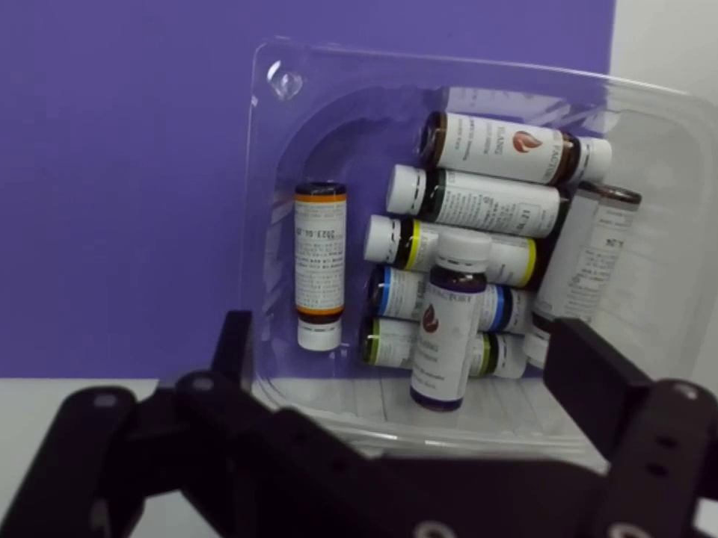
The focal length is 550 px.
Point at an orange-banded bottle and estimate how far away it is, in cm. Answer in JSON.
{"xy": [320, 258], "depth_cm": 24.8}
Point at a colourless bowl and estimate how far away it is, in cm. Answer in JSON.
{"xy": [679, 254], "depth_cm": 27.7}
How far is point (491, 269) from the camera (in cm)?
24.4
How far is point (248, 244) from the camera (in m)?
0.280
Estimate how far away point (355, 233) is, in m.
0.269
